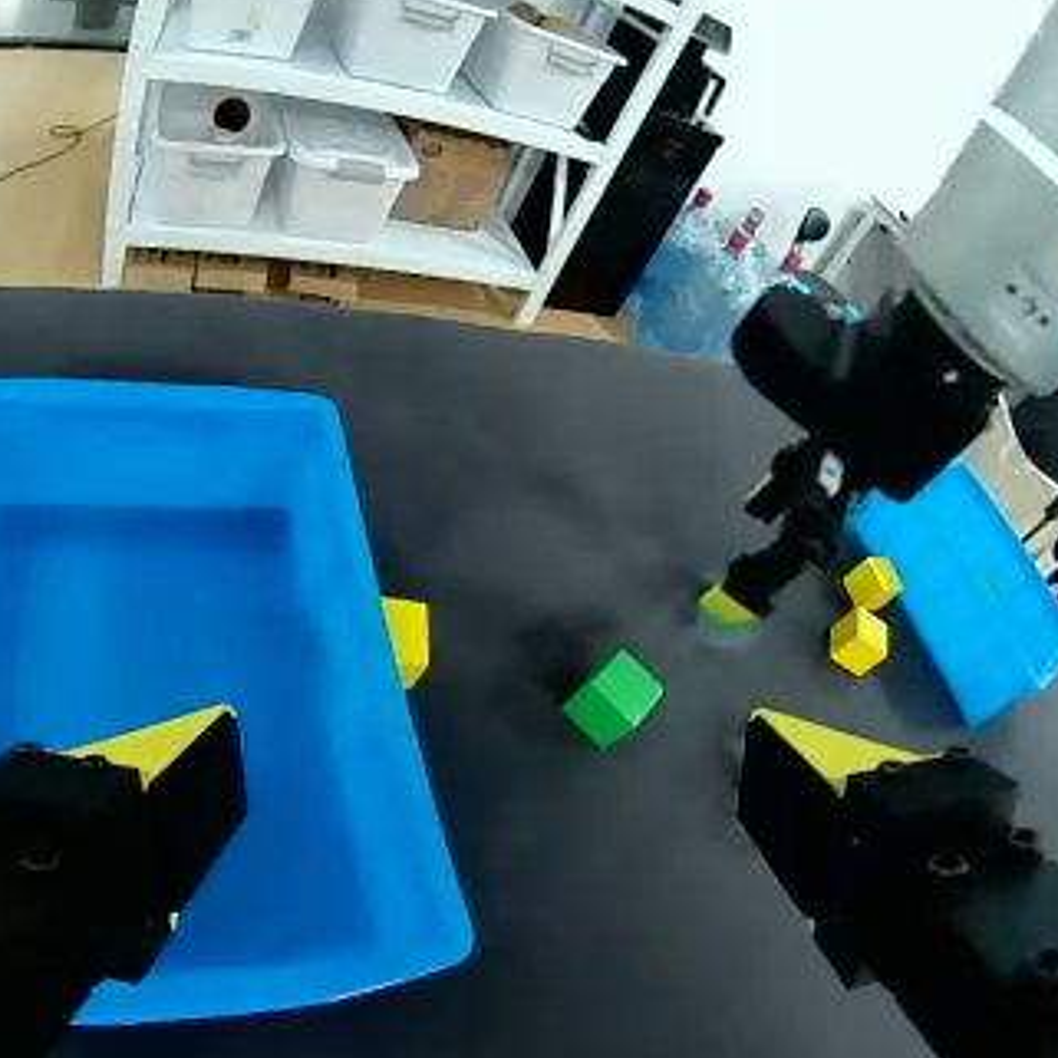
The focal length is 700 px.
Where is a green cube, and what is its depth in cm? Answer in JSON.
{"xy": [614, 700], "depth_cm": 30.0}
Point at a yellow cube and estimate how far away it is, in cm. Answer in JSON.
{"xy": [858, 634], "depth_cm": 40.3}
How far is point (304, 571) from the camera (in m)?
0.299
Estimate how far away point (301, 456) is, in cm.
30.4
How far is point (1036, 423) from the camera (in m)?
1.330
